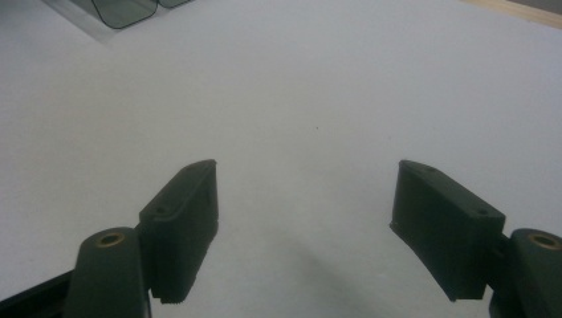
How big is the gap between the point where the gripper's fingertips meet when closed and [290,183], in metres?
0.070

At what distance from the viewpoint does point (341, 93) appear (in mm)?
230

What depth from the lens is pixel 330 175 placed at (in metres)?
0.185

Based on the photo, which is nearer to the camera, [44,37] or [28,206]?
[28,206]

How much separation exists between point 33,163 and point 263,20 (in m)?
0.232

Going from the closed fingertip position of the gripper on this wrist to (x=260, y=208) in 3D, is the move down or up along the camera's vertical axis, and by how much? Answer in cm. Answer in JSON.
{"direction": "down", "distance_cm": 2.3}

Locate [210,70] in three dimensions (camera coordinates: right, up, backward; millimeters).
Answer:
(-61, 76, -248)

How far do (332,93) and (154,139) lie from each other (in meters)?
0.138

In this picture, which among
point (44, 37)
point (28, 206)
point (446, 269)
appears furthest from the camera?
point (44, 37)

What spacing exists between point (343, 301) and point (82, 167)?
182 millimetres

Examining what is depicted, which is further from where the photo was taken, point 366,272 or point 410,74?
point 410,74

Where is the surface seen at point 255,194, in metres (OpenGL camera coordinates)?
(-0.016, -0.022, -0.177)

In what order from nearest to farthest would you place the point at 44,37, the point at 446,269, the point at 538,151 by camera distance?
1. the point at 446,269
2. the point at 538,151
3. the point at 44,37

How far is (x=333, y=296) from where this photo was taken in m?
0.144

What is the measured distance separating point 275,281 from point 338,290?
3.3 cm

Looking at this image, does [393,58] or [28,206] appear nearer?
[28,206]

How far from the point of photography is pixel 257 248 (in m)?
0.158

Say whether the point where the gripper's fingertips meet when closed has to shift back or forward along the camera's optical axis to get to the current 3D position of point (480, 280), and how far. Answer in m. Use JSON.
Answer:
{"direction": "back", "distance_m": 0.042}

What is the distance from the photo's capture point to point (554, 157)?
0.192 meters

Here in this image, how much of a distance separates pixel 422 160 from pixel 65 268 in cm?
22.0

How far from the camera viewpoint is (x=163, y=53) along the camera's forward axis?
263 mm

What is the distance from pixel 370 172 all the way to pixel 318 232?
0.176ft

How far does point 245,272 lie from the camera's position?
0.495ft

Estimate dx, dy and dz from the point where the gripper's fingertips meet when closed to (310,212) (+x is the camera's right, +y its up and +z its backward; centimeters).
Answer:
(0.9, -2.5, -5.8)

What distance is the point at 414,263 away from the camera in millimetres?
152

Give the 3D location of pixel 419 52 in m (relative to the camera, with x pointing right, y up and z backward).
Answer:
(0.127, 0.098, -0.263)

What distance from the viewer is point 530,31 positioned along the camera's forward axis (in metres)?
0.283
